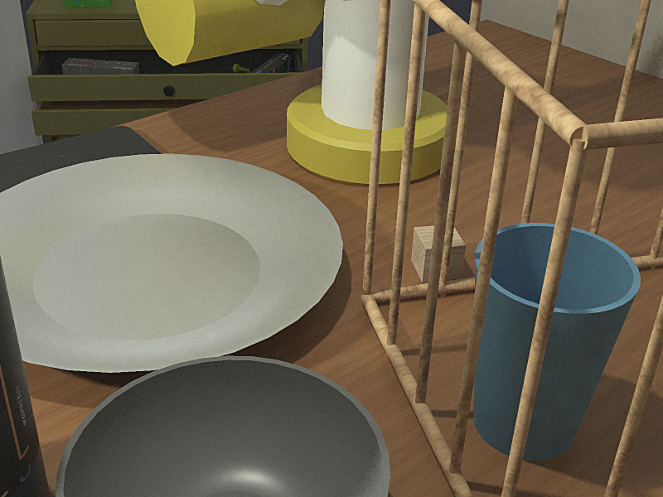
Which one's further back, the plate @ x=160, y=260 or the cup @ x=568, y=339? the plate
Camera-wise, the spot at x=75, y=205 or the spot at x=537, y=250, which is closer? the spot at x=537, y=250
What's the straight distance from the cup @ x=568, y=339 over to the plate @ x=160, y=260? Use centimeters. approximately 27.9 cm
does the spot at x=50, y=427 sit further than 34 cm away from the lens yes
